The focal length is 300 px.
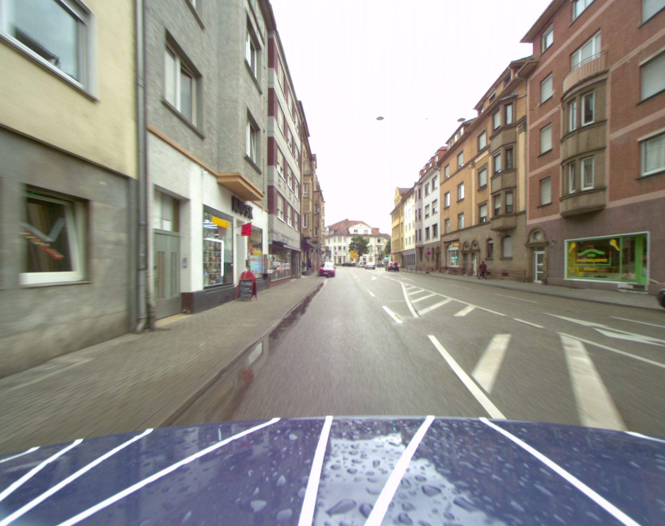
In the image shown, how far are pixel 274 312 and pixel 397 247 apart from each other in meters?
63.5

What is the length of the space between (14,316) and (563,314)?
43.2 feet

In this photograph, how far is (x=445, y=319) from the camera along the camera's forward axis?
8.66m

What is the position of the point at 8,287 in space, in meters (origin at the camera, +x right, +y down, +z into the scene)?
(-4.17, 0.32, 3.82)

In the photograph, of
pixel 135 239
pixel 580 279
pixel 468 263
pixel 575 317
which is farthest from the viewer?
pixel 468 263

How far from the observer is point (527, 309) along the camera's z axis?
10746 mm

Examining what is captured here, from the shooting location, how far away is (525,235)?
21189 millimetres

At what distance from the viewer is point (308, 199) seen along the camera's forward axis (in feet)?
103

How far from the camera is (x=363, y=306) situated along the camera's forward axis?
37.4 ft

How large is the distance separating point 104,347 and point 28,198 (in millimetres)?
2674

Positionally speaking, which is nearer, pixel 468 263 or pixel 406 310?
pixel 406 310

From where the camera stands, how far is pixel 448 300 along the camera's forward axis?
42.0 feet

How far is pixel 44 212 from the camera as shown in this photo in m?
4.71

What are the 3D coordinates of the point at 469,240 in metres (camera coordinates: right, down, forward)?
(13.84, -2.22, 30.41)

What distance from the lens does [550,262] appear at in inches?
730

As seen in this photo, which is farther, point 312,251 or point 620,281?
point 312,251

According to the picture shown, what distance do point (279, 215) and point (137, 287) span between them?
526 inches

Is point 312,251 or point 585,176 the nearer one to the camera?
point 585,176

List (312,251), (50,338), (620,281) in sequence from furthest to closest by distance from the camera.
(312,251) → (620,281) → (50,338)

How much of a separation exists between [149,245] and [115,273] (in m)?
1.01

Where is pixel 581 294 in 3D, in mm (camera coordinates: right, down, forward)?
(12528, 1607, 15203)

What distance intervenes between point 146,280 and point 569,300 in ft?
54.5

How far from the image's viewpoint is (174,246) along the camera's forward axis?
730 centimetres
